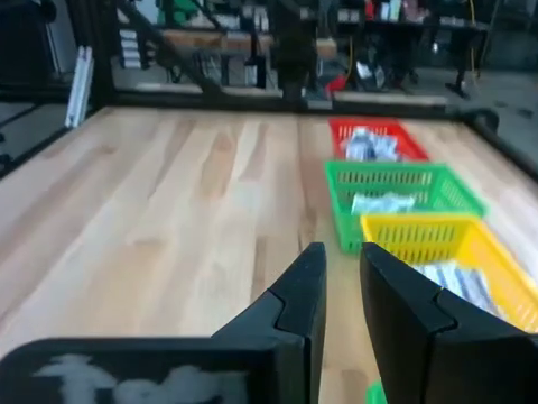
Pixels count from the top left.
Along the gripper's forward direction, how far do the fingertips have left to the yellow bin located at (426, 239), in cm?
approx. 21.6 centimeters
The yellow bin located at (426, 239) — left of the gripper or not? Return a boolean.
false
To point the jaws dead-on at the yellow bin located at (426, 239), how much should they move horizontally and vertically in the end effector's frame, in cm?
right 9.3 centimeters, then down 10.0 centimeters
